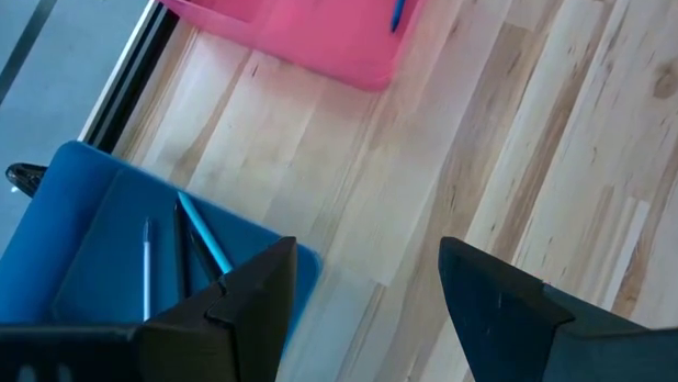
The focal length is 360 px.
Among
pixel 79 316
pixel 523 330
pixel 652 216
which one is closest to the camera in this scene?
pixel 523 330

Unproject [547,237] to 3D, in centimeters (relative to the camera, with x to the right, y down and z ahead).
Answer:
(18.6, 4.2, 31.2)

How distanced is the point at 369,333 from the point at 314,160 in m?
0.169

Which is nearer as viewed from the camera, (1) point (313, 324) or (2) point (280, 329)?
(2) point (280, 329)

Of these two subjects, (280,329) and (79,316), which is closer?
(280,329)

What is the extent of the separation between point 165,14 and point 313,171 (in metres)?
0.238

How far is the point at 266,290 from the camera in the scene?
0.242 ft

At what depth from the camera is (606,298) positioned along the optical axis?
0.299 metres

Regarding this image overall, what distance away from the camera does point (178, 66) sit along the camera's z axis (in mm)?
384

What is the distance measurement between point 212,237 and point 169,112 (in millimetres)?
144

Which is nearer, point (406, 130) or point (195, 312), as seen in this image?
point (195, 312)

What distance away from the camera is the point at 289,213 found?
34.6 centimetres

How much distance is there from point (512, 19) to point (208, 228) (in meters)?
0.363

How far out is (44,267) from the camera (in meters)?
0.339

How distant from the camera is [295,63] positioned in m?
0.367

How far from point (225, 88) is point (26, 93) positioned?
5.435 ft

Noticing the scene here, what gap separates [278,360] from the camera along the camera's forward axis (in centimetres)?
8.7

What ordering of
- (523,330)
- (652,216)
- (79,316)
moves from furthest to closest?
(79,316) > (652,216) > (523,330)

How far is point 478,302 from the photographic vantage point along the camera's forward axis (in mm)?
83

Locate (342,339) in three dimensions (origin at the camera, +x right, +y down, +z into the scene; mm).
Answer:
(4, 136, 322)

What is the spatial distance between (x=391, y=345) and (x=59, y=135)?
1.669 metres

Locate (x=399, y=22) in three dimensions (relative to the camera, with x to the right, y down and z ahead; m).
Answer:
(0.062, -0.171, 0.359)

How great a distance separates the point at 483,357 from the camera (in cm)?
8.2
